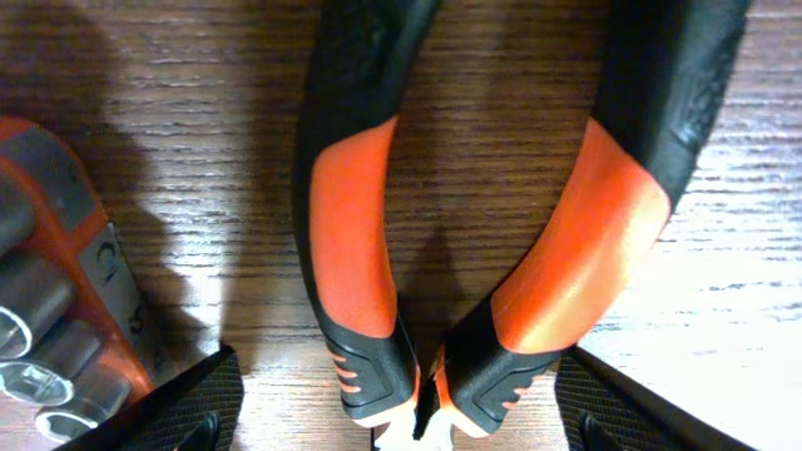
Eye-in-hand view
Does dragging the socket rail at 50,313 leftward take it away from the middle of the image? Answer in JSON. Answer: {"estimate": "yes"}
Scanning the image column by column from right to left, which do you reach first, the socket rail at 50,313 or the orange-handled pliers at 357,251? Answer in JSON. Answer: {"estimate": "the orange-handled pliers"}
